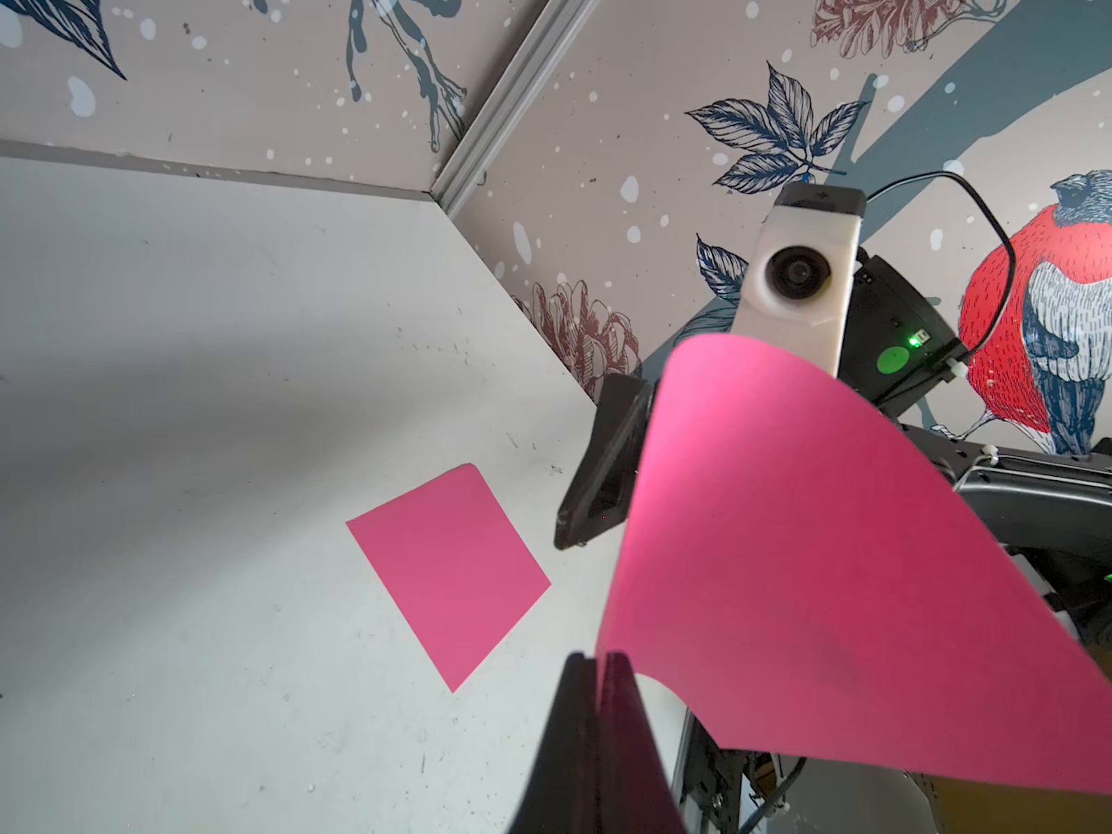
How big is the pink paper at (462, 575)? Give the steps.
Real size ≈ 14.4 cm
Opposite edges: (409, 492), (502, 639)
Size in the image = √((502 − 409)² + (639 − 492)²) = 174 px
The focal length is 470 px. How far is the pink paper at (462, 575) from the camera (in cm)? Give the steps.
Distance = focal length × real size / size in the image = 470 × 14.4 / 174 = 38.9 cm
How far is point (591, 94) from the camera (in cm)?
70.1
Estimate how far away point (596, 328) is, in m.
0.80
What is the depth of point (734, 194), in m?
0.67
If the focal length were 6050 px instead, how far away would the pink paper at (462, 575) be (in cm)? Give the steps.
Distance = focal length × real size / size in the image = 6050 × 14.4 / 174 = 500.7 cm
